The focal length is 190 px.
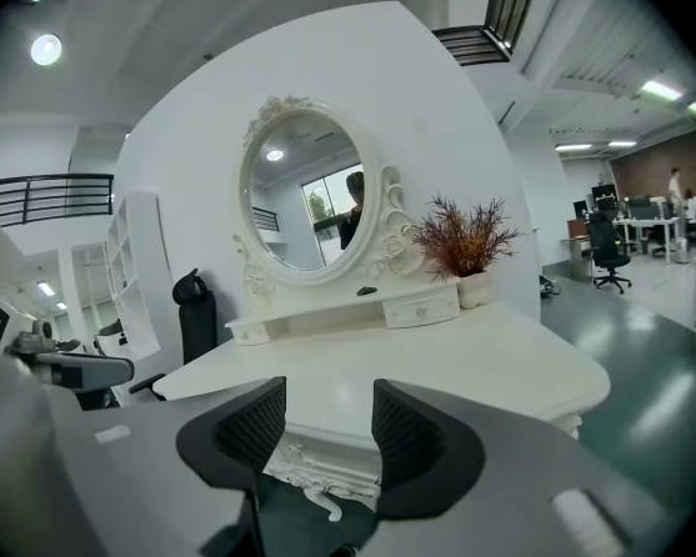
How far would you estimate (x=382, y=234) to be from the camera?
0.527 m

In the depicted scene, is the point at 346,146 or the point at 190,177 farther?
the point at 190,177

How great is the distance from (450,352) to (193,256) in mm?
1253

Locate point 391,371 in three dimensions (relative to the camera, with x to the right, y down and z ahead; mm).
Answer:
(73, 152, 286)

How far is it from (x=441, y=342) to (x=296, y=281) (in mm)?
464

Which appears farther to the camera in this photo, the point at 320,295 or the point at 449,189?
the point at 320,295

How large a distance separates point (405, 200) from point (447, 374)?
0.442m

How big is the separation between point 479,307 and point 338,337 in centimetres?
36.3

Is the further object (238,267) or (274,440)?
(238,267)

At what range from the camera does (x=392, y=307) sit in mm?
430

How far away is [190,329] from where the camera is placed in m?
0.811

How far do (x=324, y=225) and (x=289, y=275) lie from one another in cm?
20.4

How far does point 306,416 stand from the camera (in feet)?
0.732

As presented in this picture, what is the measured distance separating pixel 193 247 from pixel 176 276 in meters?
0.359

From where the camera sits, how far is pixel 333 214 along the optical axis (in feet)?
1.926

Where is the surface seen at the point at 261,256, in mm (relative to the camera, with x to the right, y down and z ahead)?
(-310, -82, 640)

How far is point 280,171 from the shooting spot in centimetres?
60.9

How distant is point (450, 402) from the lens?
6.1cm

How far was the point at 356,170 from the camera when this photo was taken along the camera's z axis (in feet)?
1.760

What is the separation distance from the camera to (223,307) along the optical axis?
86.7 centimetres

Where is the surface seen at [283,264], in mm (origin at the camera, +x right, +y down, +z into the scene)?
(-228, -52, 639)

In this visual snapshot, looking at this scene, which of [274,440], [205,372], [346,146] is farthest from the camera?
[346,146]

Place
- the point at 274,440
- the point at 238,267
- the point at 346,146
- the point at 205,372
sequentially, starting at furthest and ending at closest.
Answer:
the point at 238,267 → the point at 346,146 → the point at 205,372 → the point at 274,440
